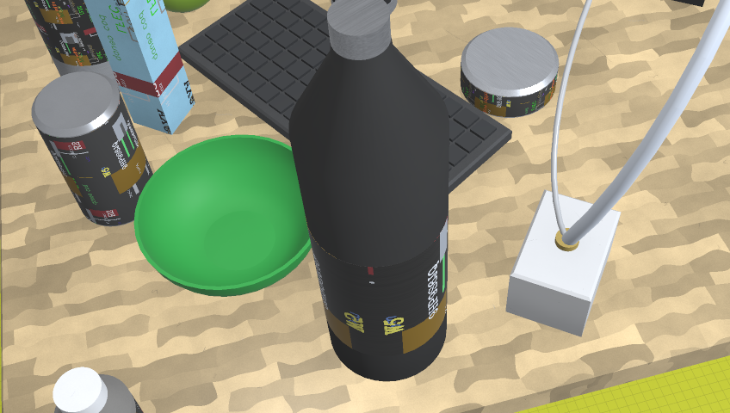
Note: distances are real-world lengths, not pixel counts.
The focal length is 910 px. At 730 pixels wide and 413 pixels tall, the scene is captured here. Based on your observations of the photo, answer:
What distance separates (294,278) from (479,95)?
22.8cm

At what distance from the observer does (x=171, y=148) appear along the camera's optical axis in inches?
31.65

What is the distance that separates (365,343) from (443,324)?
0.065m

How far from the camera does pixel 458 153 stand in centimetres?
75.7

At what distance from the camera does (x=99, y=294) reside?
71.9cm

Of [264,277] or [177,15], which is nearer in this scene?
[264,277]

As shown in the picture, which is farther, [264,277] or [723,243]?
[723,243]

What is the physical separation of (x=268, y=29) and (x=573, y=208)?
354mm

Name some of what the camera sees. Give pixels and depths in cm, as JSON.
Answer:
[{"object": "bowl", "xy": [224, 216], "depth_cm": 75.1}, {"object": "can", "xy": [93, 144], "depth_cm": 67.3}, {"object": "bottle", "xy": [375, 195], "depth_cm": 47.8}]

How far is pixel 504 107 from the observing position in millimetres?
783

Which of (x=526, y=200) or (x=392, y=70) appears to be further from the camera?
(x=526, y=200)

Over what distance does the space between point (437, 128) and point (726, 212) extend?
35.3cm

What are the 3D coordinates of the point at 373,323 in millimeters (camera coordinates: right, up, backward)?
(5, -76, -589)

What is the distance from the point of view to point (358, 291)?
56.0 centimetres

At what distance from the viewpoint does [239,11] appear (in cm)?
87.9

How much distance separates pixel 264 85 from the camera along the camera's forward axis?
818 millimetres

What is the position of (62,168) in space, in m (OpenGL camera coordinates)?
(-0.233, 0.029, -0.700)

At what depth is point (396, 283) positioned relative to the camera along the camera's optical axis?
1.808 feet
